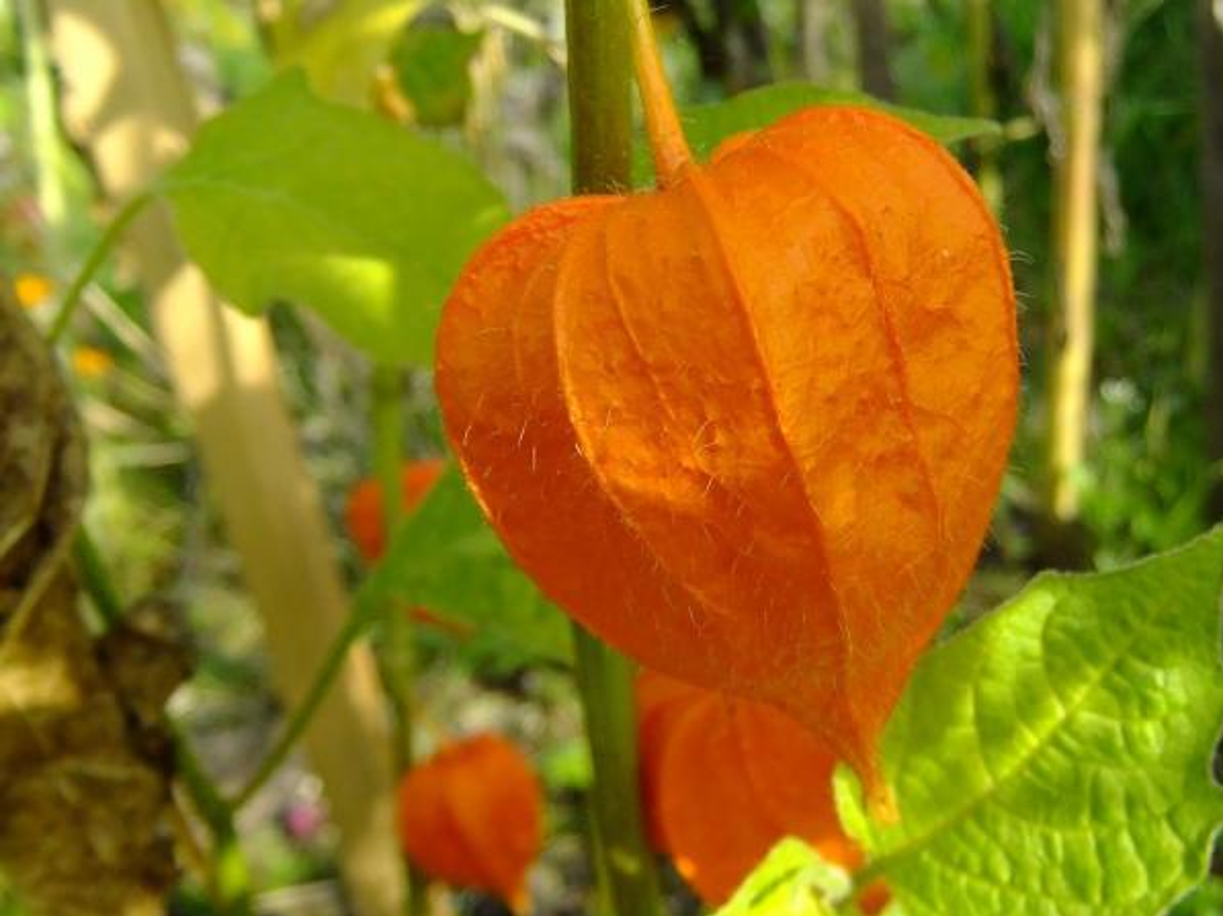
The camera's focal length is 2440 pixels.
**Question:** Would you mind estimating how wide the heart-shaped orange husk at (750, 410) is? Reply in plain English.
**Answer:** 4.6 centimeters

**Question:** How much distance lies between the orange lantern husk at (730, 783) and the large sunlit leaf at (330, 216), point to point? Reply in plain English.
**Answer:** About 7.7 centimeters.

**Question:** Can you estimate how far the green leaf at (787, 103) is from the green stem at (306, 705)? Reply in plain English.
**Answer:** Roughly 11.6 centimeters in a straight line.

